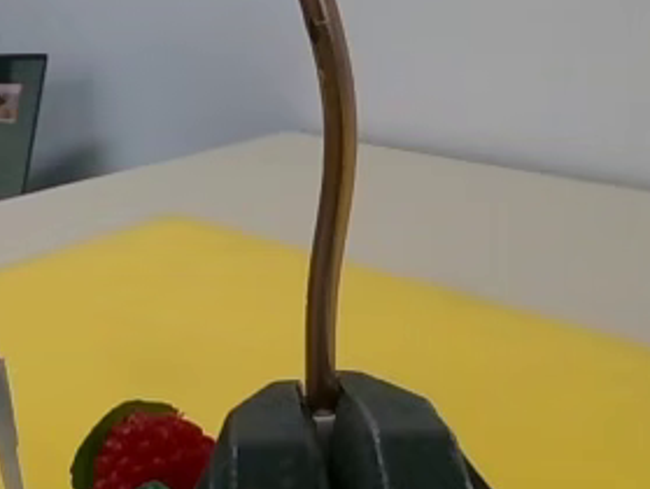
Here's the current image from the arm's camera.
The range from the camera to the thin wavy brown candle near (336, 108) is 3.8 inches.
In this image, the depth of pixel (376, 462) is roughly 2.9 inches.
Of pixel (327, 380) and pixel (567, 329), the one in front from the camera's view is pixel (327, 380).
